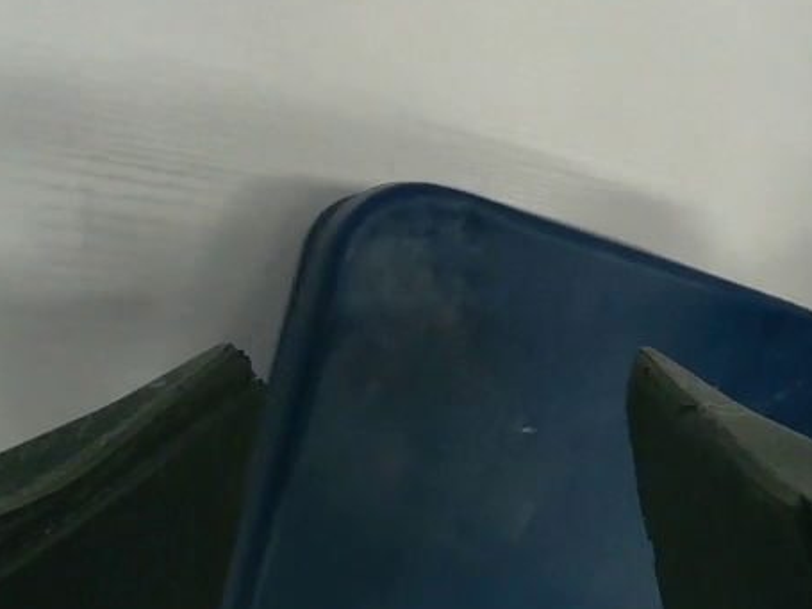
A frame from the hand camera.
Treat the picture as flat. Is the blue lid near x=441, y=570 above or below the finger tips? below
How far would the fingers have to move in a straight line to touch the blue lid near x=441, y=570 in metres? 0.068
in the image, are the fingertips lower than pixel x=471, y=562 no
